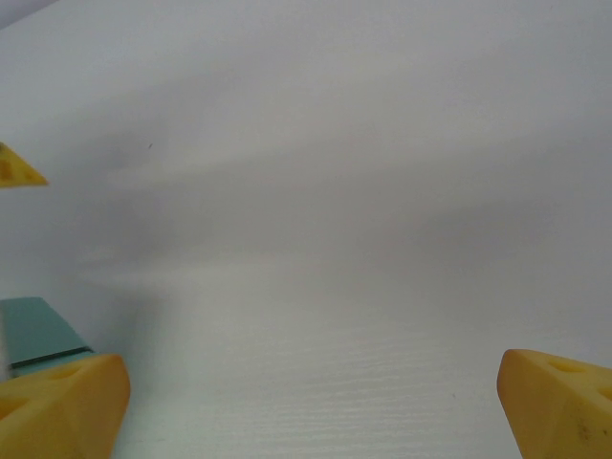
Tell me the distance from the viewpoint to the spot at column 598, row 214.
Answer:
7.9 inches
which of the spot at column 518, row 245 and the spot at column 163, row 101 does the camera see from farther away
Answer:
The spot at column 163, row 101
What is the distance between the camera and the spot at column 350, row 176?
Answer:
10.3 inches
Depth comparison between the spot at column 536, row 392 and the spot at column 103, row 190: which is farther?
Answer:
The spot at column 103, row 190
Say the depth of the spot at column 250, row 15.
Answer:
14.1 inches
Estimate the distance that separates the spot at column 103, row 190 and the spot at column 250, row 15.
Answer:
8.6 inches
